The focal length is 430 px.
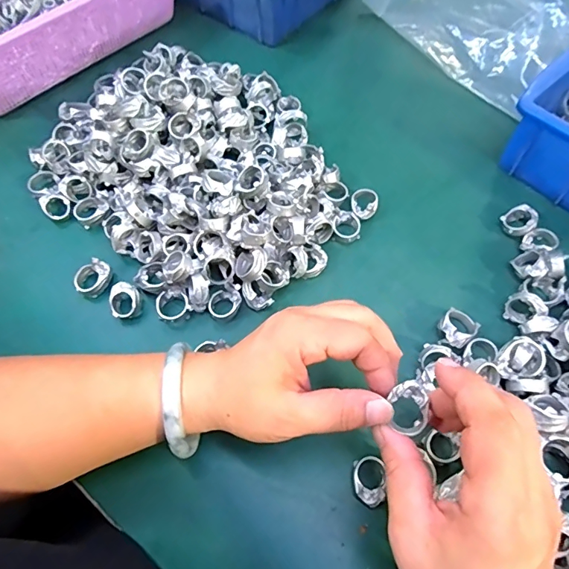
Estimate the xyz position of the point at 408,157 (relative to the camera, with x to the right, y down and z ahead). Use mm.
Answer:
(123, -126, 428)

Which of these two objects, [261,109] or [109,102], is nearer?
[109,102]

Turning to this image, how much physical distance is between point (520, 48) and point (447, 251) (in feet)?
0.691

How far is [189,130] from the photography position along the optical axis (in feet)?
1.287

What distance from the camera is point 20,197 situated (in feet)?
1.291

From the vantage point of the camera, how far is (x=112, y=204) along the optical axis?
378mm

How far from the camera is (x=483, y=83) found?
17.53 inches

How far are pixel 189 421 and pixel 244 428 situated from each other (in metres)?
0.034

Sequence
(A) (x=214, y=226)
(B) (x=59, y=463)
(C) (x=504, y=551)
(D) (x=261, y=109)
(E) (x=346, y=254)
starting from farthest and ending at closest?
(D) (x=261, y=109) > (E) (x=346, y=254) > (A) (x=214, y=226) > (B) (x=59, y=463) > (C) (x=504, y=551)

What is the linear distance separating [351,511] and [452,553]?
106 millimetres

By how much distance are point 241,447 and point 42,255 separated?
0.775ft

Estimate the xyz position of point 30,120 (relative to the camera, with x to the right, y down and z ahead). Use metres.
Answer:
(-0.267, -0.172, 0.453)

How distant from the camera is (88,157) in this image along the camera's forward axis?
1.247 ft

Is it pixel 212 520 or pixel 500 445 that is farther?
pixel 212 520

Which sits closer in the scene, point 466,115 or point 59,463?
point 59,463

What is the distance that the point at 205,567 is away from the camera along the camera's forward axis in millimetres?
263

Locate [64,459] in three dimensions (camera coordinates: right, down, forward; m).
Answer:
(-0.129, 0.103, 0.254)

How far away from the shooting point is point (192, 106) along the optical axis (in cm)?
39.3

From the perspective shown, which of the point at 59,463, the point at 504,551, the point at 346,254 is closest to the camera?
the point at 504,551

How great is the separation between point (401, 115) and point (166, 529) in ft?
1.405

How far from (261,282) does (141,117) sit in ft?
0.620

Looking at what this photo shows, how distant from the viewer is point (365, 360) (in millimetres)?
233

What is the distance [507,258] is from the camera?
1.182 ft
